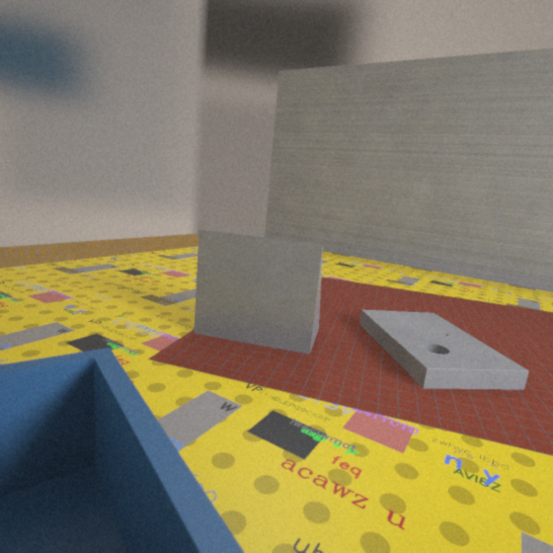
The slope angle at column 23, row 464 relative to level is 90 degrees.
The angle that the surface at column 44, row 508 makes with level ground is 0 degrees.
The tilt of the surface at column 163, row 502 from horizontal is 90 degrees.
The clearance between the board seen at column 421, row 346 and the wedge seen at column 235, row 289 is 0.051 m.
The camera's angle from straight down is 77 degrees.
